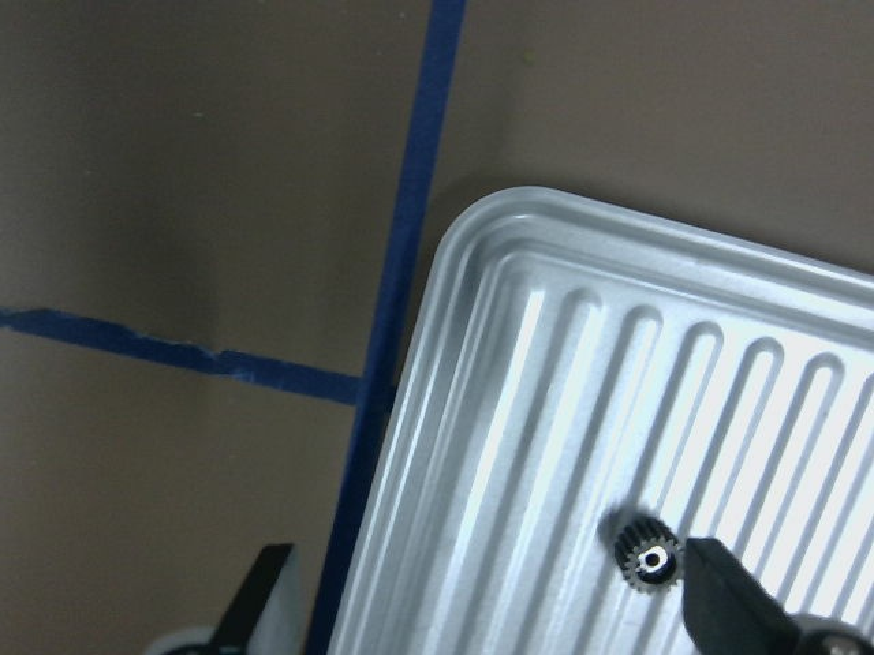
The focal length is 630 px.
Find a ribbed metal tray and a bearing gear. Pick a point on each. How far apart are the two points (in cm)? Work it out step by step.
Ribbed metal tray: at (615, 360), depth ≈ 20.3 cm
Bearing gear: at (647, 551), depth ≈ 20.4 cm
Gap across the image ≈ 6.3 cm
Depth gap = 20.4 - 20.3 = 0.1 cm
Total distance = √(gap across the image² + depth gap²) = √(6.3² + 0.1²) = 6.3 cm
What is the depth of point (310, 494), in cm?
21.6
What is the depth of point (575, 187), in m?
0.20
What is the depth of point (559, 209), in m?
0.19
